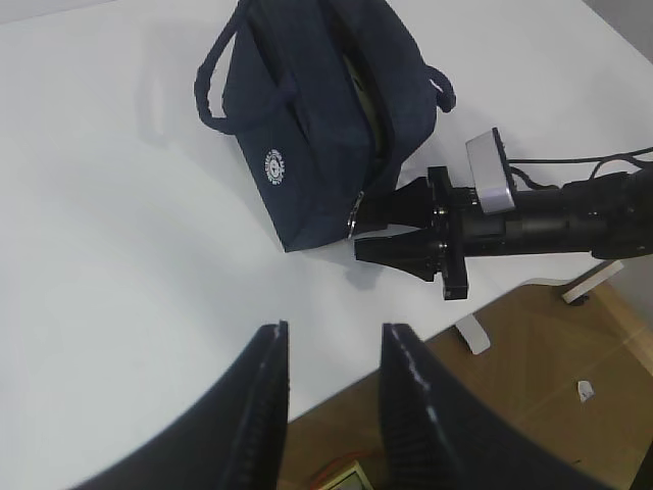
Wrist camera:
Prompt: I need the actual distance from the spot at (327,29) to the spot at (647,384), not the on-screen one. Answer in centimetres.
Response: A straight line from the spot at (327,29) to the spot at (647,384) would be 150.6 cm long.

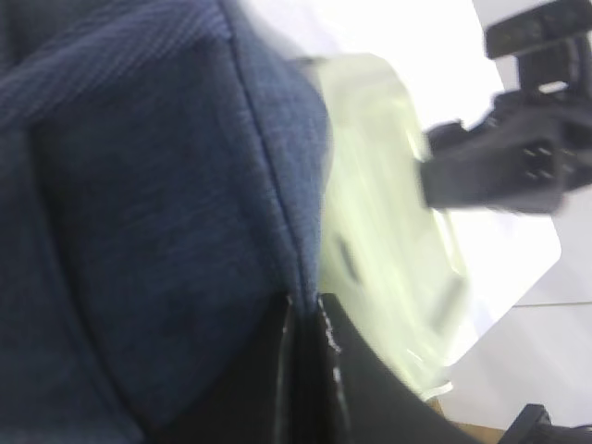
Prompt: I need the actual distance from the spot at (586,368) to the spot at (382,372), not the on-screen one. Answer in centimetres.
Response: A straight line from the spot at (586,368) to the spot at (382,372) would be 127.3 cm long.

